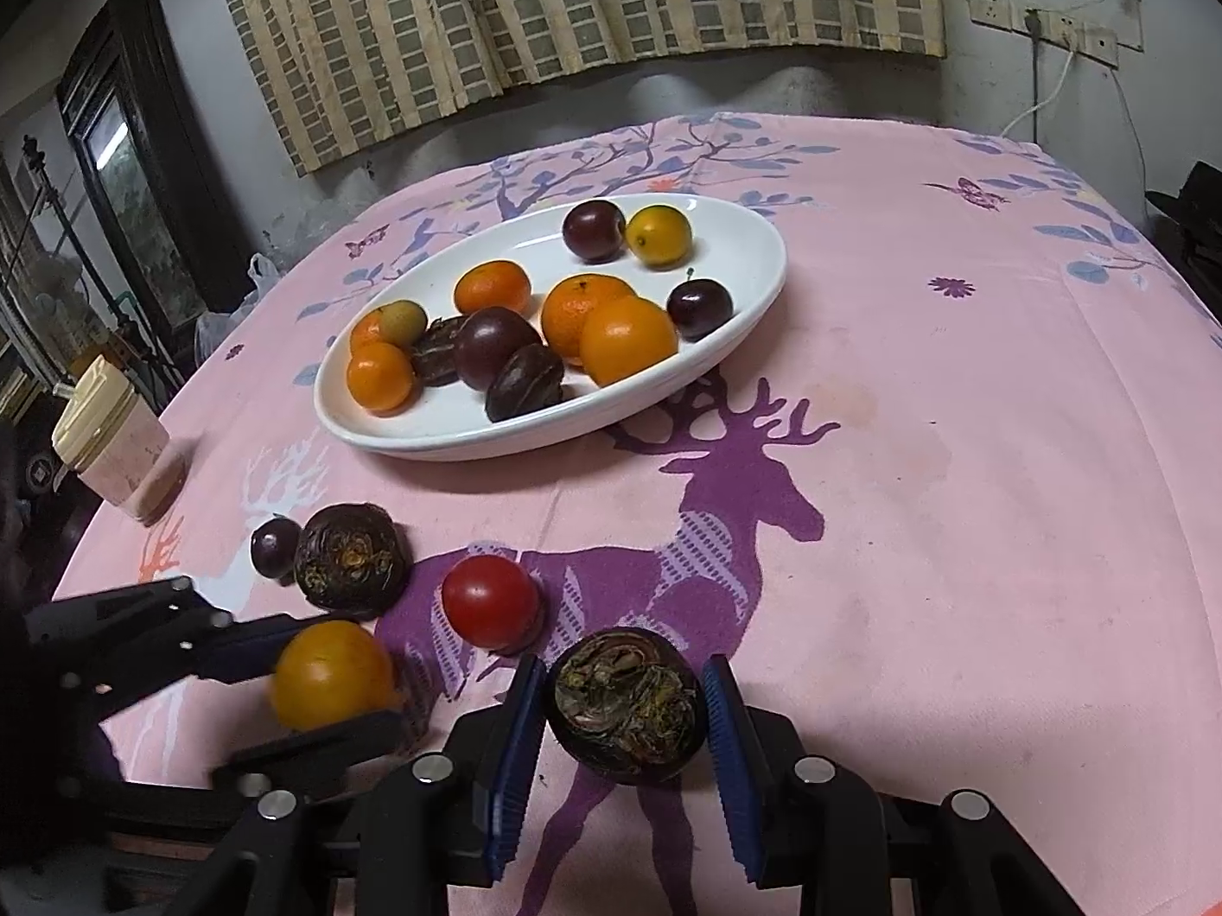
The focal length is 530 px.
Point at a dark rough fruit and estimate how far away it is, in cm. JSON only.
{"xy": [625, 705], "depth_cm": 11.0}
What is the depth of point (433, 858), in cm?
6.1
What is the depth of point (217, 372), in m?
0.40
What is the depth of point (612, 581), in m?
0.17
